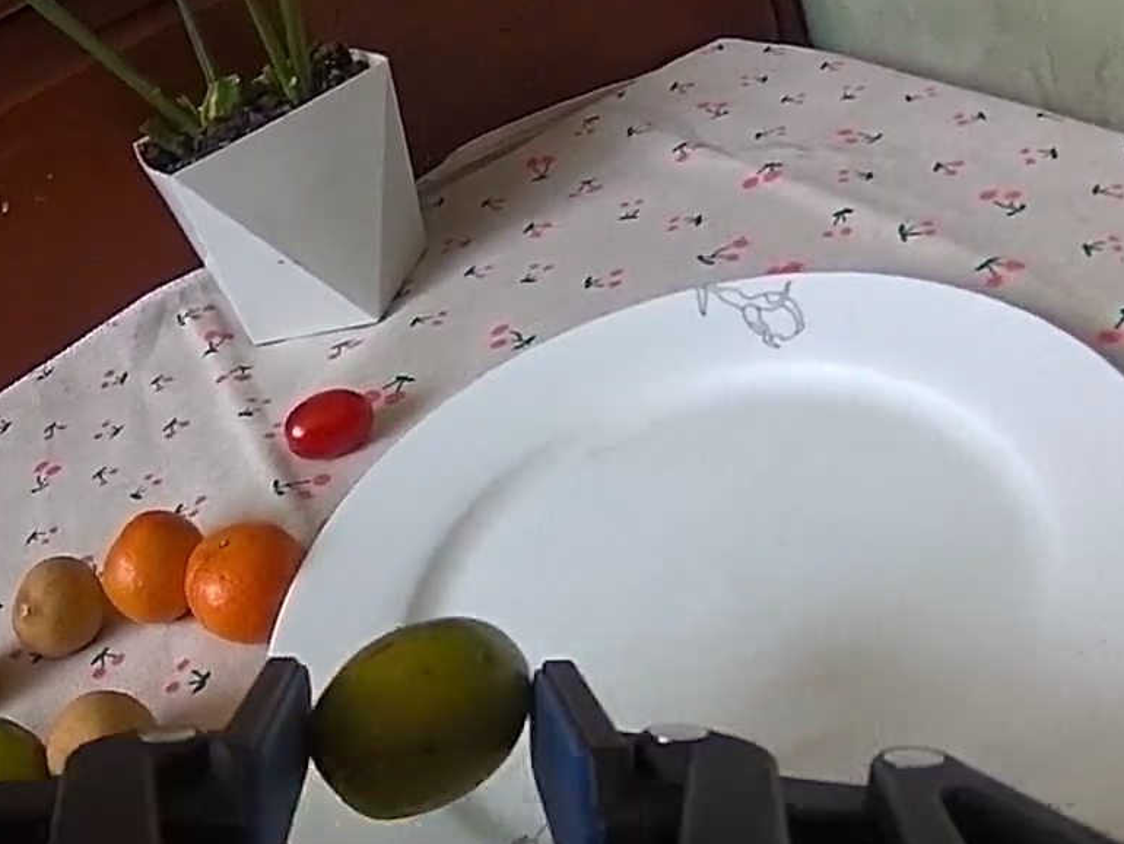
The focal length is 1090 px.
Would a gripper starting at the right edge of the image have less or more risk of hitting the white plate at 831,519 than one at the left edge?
More.
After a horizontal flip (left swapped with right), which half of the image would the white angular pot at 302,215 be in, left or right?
Right.
